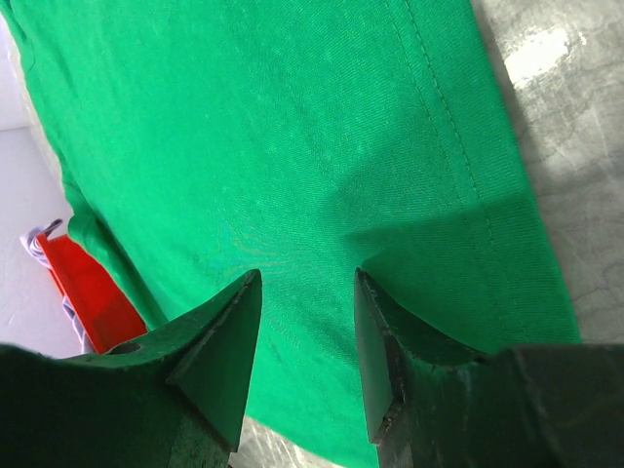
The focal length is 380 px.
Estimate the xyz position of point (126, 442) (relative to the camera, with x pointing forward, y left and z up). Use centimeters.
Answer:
(5.5, 2.8, -3.1)

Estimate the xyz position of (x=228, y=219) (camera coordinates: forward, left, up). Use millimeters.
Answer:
(224, 53, 7)

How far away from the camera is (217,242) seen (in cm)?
25.0

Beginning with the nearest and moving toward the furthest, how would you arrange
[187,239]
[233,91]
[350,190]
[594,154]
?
1. [594,154]
2. [350,190]
3. [233,91]
4. [187,239]

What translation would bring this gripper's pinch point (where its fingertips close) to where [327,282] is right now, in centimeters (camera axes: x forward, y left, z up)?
(2.4, -0.9, -0.4)

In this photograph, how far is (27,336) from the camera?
742mm

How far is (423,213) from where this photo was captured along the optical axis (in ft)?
0.389

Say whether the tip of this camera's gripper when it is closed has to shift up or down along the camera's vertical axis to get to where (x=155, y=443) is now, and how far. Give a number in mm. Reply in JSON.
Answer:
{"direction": "down", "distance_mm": 17}

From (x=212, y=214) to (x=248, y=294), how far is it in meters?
0.128

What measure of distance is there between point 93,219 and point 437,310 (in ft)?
1.748

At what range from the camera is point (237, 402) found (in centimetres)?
11.0

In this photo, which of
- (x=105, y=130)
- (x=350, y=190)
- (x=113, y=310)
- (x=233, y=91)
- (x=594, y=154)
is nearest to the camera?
(x=594, y=154)

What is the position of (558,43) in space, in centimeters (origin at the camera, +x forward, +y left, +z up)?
(7.8, -4.9, 3.9)

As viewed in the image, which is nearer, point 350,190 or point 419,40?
point 419,40

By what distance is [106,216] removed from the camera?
0.490m

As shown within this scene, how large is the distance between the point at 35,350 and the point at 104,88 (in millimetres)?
685

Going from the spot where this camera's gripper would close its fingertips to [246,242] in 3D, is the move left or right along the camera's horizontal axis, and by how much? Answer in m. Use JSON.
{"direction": "left", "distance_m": 0.037}

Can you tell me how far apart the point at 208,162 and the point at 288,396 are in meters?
0.165

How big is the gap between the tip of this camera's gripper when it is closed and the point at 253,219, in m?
0.064

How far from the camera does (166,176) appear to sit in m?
0.274

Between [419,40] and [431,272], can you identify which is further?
[431,272]

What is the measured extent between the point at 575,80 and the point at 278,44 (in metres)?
0.096

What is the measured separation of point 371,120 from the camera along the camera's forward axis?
0.119 metres

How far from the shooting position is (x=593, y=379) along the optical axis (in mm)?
32

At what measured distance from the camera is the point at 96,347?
0.557 meters

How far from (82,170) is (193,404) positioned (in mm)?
511

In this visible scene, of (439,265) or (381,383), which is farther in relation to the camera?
(439,265)
